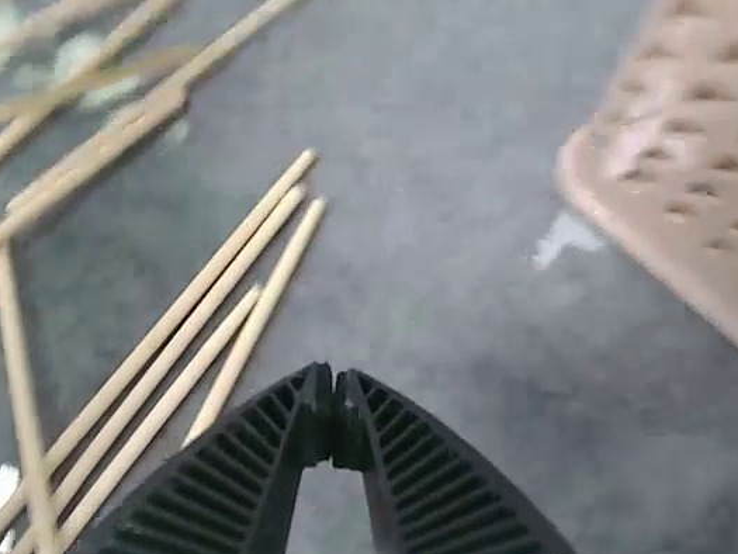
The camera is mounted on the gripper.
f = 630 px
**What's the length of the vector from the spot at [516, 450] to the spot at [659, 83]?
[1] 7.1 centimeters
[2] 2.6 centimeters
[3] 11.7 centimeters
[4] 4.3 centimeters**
[3]

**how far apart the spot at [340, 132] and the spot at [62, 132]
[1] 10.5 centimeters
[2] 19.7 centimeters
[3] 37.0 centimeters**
[1]

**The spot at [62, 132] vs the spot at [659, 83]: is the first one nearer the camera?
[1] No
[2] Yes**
[1]

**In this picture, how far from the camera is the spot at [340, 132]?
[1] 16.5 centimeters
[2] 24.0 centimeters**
[2]

